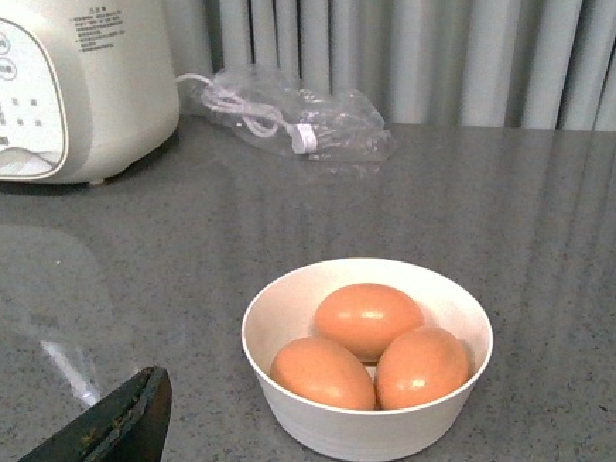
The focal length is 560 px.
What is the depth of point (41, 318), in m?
0.349
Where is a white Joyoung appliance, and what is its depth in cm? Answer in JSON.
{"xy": [34, 72], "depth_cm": 43.0}
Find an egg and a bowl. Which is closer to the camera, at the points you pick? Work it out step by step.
Egg: pixel (423, 365), depth ≈ 24.7 cm
Bowl: pixel (279, 312), depth ≈ 29.2 cm
Compare the depths: 24.7 < 29.2
Answer: egg
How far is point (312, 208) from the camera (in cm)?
49.4
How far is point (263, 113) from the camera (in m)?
0.651
